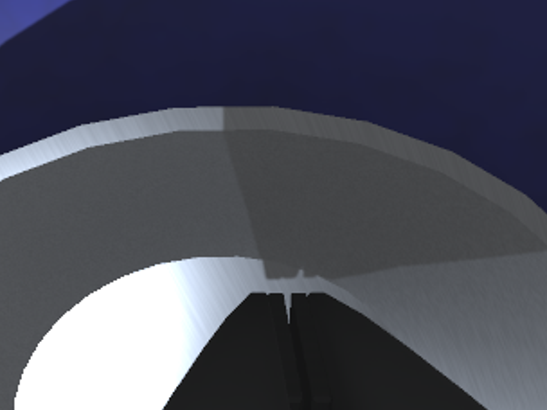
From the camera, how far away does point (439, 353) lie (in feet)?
0.403

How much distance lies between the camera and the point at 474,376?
123 mm

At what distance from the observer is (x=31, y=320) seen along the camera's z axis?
112 millimetres

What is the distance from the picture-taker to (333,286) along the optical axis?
0.119 metres

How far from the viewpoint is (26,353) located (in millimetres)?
116

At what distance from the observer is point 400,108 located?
11.3 cm

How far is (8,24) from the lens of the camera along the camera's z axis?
10.0cm

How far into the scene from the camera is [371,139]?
0.287 ft
